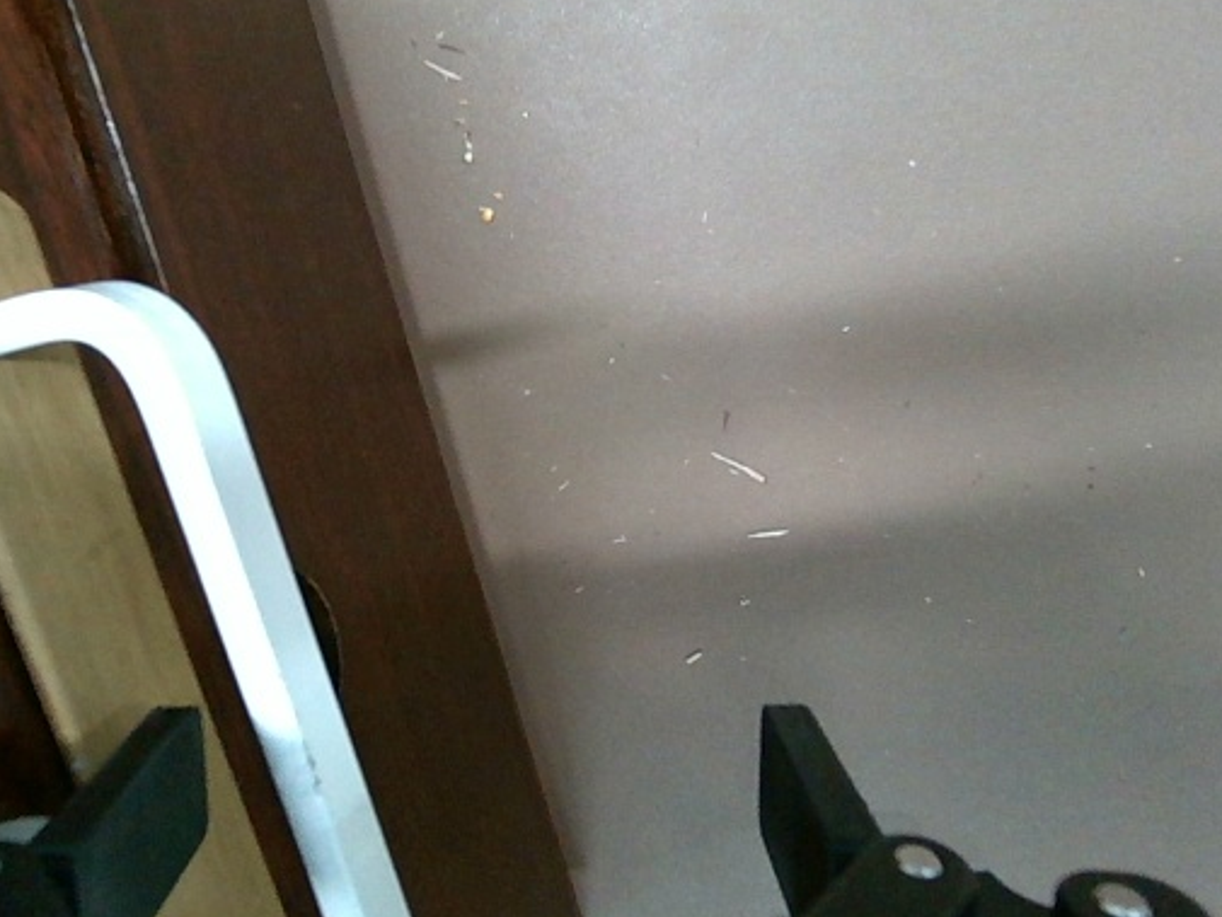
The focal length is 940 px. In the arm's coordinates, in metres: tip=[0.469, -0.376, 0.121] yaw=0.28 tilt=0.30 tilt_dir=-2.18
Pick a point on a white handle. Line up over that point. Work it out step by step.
White handle: pixel (136, 325)
Where the gripper would land: (611, 480)
Offset right in the picture ≈ -0.043 m
Offset up in the picture ≈ 0.078 m
Picture right, in the arm's axes = (cos(yaw), sin(yaw)) = (cos(0.28), sin(0.28)) = (0.961, 0.276)
Picture up, in the arm's axes = (-sin(yaw), cos(yaw)) = (-0.276, 0.961)
Move = offset right · picture right + offset up · picture up = -0.043 · (0.961, 0.276) + 0.078 · (-0.276, 0.961) = (-0.063, 0.063) m
Goal = tip + move = (0.469, -0.376) + (-0.063, 0.063) = (0.406, -0.313) m
Distance to move = √((-0.063)² + 0.063²) = 0.089 m
Lined up to begin with (within 0.02 m)? 0.089 ≥ 0.02, so no
